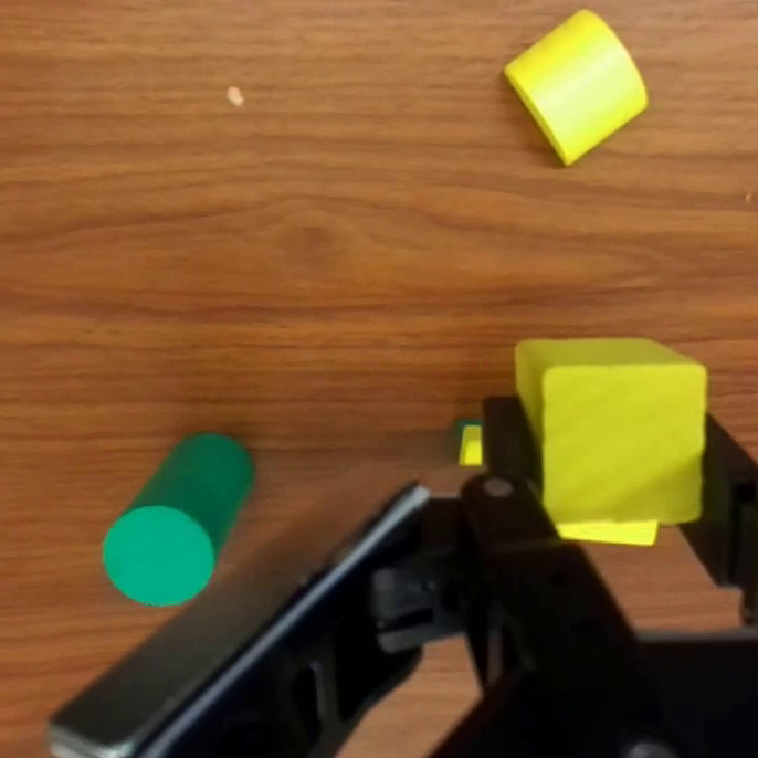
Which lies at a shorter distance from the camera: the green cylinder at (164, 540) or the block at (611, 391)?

block

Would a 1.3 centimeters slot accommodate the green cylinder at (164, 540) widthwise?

no

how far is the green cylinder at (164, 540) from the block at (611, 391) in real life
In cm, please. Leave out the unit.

14.0

